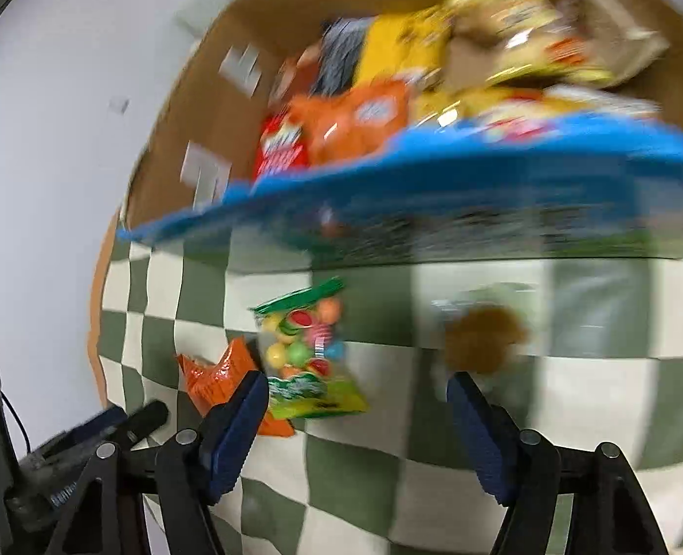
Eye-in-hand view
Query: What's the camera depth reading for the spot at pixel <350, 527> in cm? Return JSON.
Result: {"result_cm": 17.4}
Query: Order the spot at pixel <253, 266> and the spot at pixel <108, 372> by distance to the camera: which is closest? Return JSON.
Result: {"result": "spot at pixel <253, 266>"}
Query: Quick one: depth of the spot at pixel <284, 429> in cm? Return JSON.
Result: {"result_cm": 20.2}
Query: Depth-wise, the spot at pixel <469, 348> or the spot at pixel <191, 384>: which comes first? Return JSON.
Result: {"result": "spot at pixel <469, 348>"}
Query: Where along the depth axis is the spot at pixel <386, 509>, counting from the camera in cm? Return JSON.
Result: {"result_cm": 16.8}
